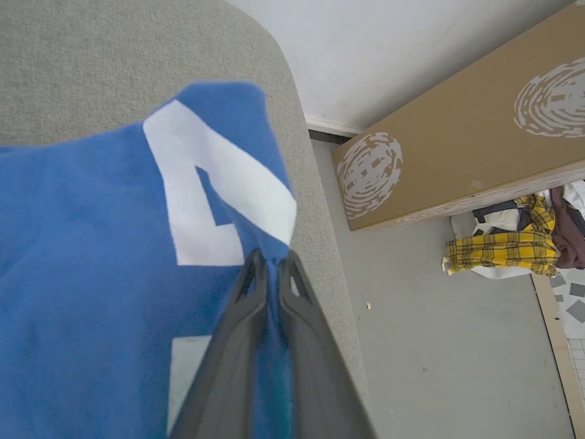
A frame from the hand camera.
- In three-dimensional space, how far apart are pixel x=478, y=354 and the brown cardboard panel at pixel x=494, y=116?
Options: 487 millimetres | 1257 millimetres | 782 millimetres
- 782 millimetres
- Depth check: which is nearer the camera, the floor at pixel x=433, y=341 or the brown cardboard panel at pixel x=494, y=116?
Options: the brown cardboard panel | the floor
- the brown cardboard panel
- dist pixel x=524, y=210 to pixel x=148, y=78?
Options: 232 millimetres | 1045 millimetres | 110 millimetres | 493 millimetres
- 1045 millimetres
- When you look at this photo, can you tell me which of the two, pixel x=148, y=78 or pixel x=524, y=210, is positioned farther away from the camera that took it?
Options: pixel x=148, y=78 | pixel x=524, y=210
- pixel x=524, y=210
